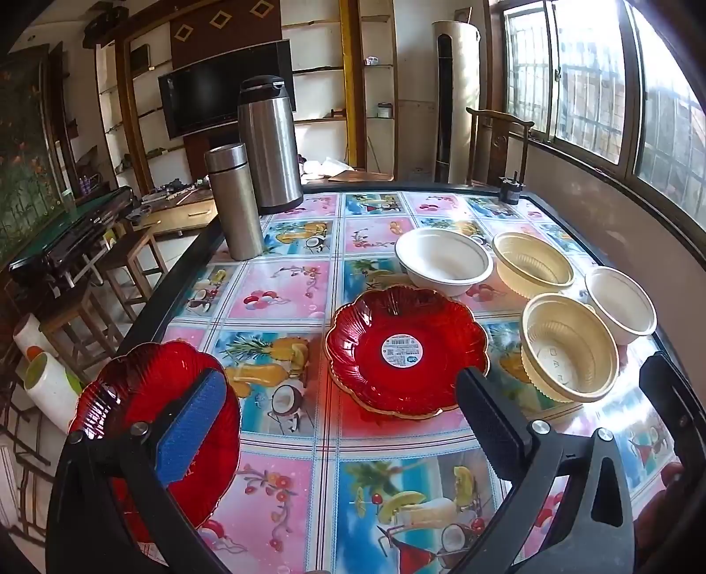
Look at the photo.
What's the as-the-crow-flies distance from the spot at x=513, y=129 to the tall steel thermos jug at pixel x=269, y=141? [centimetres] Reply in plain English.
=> Around 177.3cm.
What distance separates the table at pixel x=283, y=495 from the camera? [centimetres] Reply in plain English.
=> 16.6cm or so.
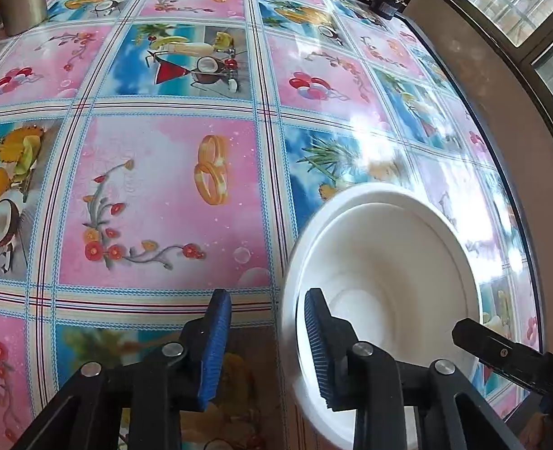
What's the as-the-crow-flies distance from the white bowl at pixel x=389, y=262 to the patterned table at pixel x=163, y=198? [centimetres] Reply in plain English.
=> Around 14.8cm.
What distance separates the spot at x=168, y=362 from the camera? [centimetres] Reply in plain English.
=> 6.7cm or so.
